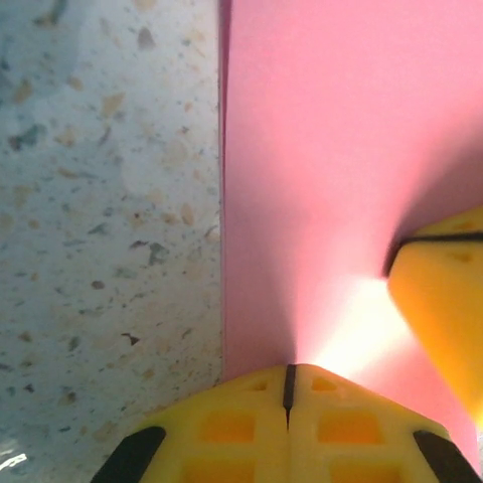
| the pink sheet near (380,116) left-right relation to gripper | Right. |
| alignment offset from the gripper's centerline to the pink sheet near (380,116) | Right by 1.7 centimeters, then up by 6.0 centimeters. |
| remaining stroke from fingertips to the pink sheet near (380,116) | 1.0 centimeters. |
